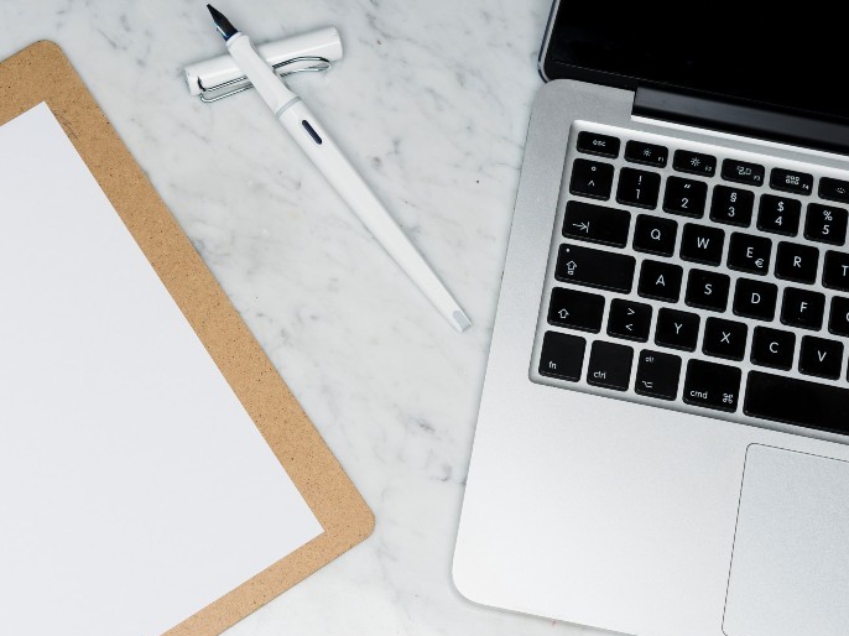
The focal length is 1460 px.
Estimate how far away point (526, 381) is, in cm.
55.6
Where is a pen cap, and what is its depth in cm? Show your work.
Position in the image: (269, 55)
Edges: (186, 79), (338, 38)
Size in pixels = √((338 - 186)² + (79 - 38)²) = 157 px
Actual size ≈ 6.3 cm
Distance = focal length · actual size / size in pixels = 1460 · 6.3 / 157 = 58.6 cm
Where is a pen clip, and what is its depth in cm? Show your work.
Position in the image: (277, 68)
Edges: (199, 97), (329, 60)
Size in pixels = √((329 - 199)² + (97 - 60)²) = 135 px
Actual size ≈ 5.4 cm
Distance = focal length · actual size / size in pixels = 1460 · 5.4 / 135 = 58.4 cm
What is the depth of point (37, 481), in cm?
56.5
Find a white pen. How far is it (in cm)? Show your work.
Position in the image: (338, 170)
Edges: (207, 6), (464, 328)
Size in pixels = √((464 - 207)² + (328 - 6)²) = 412 px
Actual size ≈ 16.3 cm
Distance = focal length · actual size / size in pixels = 1460 · 16.3 / 412 = 57.8 cm
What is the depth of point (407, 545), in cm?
56.7
